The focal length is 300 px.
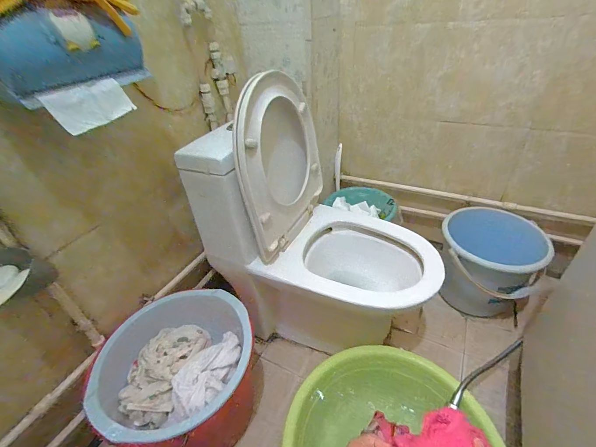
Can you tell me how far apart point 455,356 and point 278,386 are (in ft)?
1.957

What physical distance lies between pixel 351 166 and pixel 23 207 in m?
1.126

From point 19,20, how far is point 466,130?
1.203m

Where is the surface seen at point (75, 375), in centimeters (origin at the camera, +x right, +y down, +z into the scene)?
(-53.9, 36.8, 71.9)

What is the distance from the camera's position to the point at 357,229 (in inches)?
38.34

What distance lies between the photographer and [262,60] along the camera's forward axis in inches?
40.25

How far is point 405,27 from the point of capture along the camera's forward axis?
1018 mm

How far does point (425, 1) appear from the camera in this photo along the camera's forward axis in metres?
0.947

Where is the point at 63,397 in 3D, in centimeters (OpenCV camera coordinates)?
(-55.4, 41.2, 70.3)

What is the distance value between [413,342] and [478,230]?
532 mm

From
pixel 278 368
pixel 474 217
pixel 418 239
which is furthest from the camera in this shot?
pixel 474 217

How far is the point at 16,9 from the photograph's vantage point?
0.424 m

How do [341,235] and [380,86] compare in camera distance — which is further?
[380,86]

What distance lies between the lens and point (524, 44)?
0.898m

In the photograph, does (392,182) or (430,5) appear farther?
(392,182)

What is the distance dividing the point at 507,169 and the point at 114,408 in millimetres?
1384

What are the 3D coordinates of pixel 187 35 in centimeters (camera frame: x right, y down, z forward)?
(-29.5, -50.4, 79.8)

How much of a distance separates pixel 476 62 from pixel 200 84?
883 mm

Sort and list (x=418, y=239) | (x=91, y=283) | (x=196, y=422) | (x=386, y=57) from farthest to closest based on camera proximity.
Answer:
(x=386, y=57) > (x=418, y=239) > (x=91, y=283) > (x=196, y=422)

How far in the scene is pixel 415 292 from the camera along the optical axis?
756 millimetres

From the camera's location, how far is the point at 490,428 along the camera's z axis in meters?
0.643

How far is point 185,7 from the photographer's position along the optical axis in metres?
0.765

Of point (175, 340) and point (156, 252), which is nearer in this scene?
point (175, 340)
